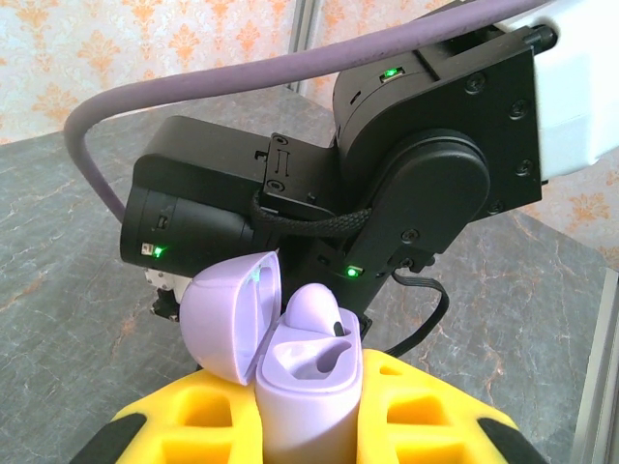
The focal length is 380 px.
- How long would a straight line from the lid at pixel [227, 314] to the lilac charging case at pixel [307, 387] be? (in mm)
= 19
- How far from the camera would you say the lid at pixel [227, 314] is? (in mm)
= 66
- Could you check which is nearer to the camera, the point at [34, 105] or the point at [369, 391]?
= point at [369, 391]
- Okay, the point at [506, 222] versus the lilac charging case at pixel [307, 387]: which one's closer to the camera?
= lilac charging case at pixel [307, 387]
- I need to know which is nearer the camera, the point at [189, 305] or the point at [494, 124].
= point at [189, 305]
- What's the camera depth reading for the point at [238, 78]? (in mm)
= 100
- Estimate, in the real 3D scene, the distance from the point at [494, 124] to the point at [34, 105]. (in mm)
= 588
- please estimate depth for the point at [516, 408]
(in mm)
= 353
